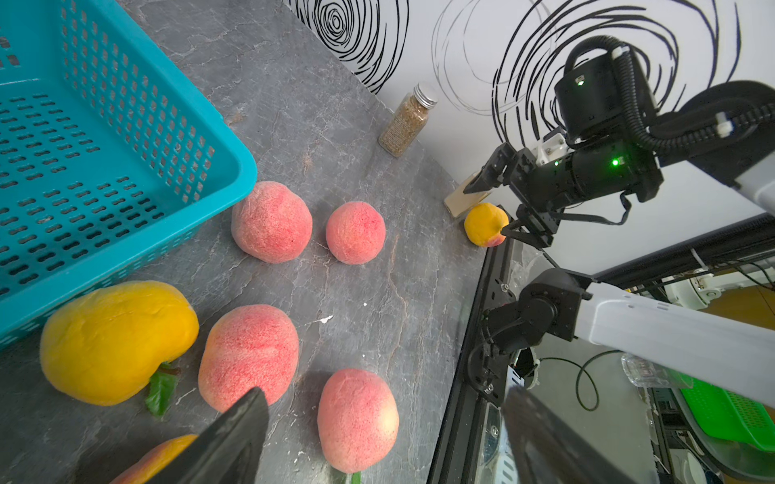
To reach the green leaf located at (165, 377), the hand has to go left.
For the tool tip to get to the basket located at (125, 162), move it 0.25 m to the left, 0.04 m up and 0.21 m forward.
Along where the gripper points, the separation between its tips and the pink-red round toy peach located at (270, 217) is 0.18 m.
The side-to-side move that centers the gripper on the pink round toy peach located at (356, 224) is 0.03 m to the left.
Along where the gripper points, the separation between its tips and the green leaf located at (165, 377) is 0.08 m.
Ignoring sideways offset, the pink round toy peach located at (356, 224) is ahead of the fingertips along the approach axis by 0.22 m.
